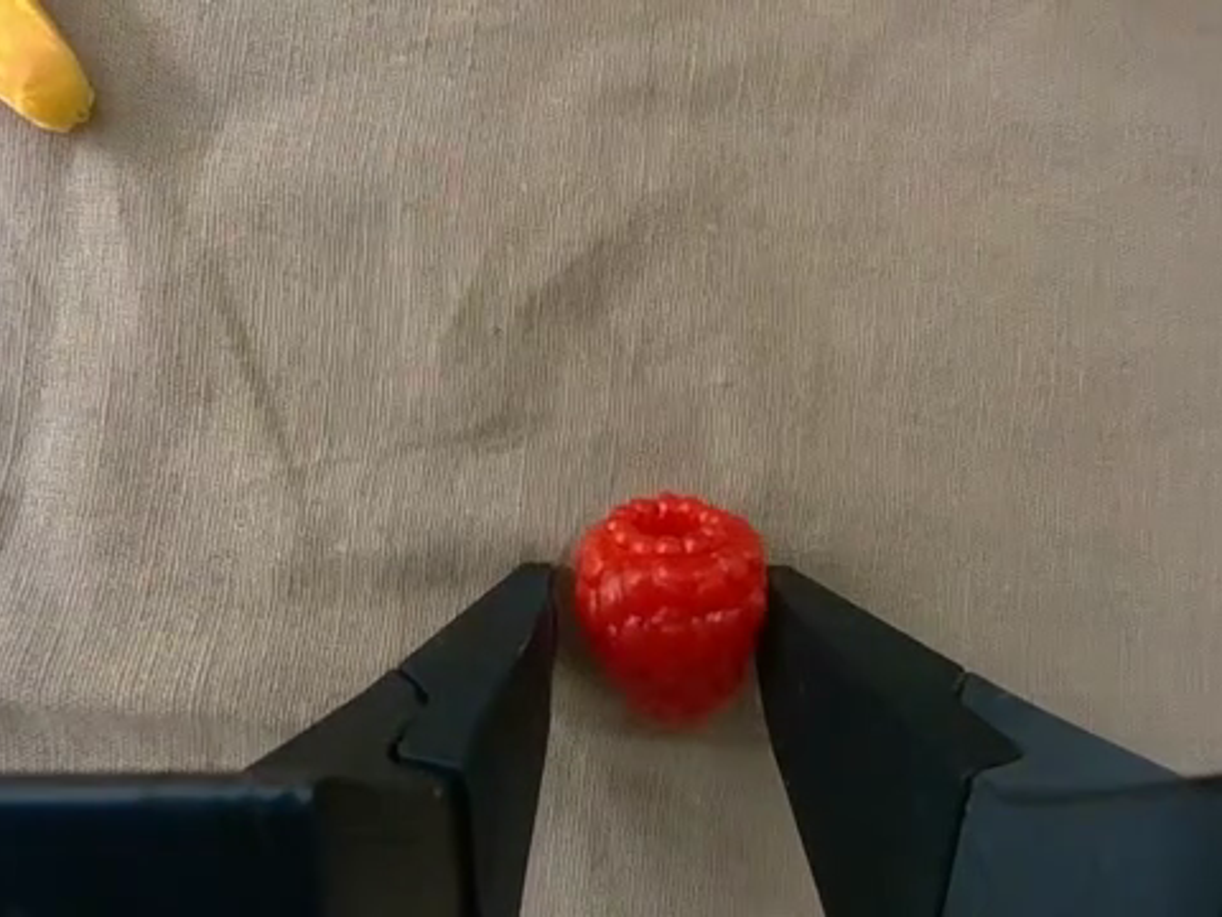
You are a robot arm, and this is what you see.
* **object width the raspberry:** 2.2 centimeters
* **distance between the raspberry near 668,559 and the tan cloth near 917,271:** 5.4 centimeters
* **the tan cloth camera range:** 11.2 centimeters
